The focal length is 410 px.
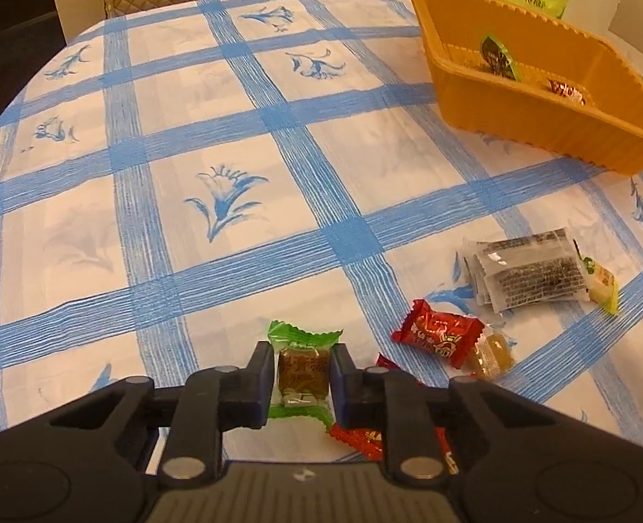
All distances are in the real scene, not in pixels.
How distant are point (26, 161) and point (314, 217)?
0.226 m

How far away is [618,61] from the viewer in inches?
13.05

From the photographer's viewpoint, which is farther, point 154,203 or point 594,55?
point 594,55

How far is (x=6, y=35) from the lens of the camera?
1799 millimetres

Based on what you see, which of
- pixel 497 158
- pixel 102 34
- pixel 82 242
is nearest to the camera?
pixel 82 242

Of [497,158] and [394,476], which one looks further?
[497,158]

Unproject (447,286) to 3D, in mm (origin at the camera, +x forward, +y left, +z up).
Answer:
(223, -72, -14)

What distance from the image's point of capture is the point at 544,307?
0.222 meters

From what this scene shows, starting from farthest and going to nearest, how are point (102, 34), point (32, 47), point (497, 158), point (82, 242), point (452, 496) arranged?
point (32, 47), point (102, 34), point (497, 158), point (82, 242), point (452, 496)

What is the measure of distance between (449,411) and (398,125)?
0.811 feet

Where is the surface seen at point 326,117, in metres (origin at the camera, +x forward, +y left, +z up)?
(0.290, -0.004, 0.107)

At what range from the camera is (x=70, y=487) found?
4.8 centimetres

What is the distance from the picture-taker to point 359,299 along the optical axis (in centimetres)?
21.3

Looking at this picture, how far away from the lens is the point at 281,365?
0.452ft

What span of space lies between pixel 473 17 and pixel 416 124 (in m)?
0.193

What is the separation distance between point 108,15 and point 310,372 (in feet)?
3.467

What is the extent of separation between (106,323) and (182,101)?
18.7cm

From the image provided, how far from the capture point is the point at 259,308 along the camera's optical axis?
205 mm

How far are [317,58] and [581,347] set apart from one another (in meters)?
0.315

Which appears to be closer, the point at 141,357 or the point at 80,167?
the point at 141,357

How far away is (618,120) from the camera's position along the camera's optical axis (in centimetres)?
24.0

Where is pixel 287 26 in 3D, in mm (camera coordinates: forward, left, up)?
(372, 33, 244)

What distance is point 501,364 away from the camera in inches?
7.39
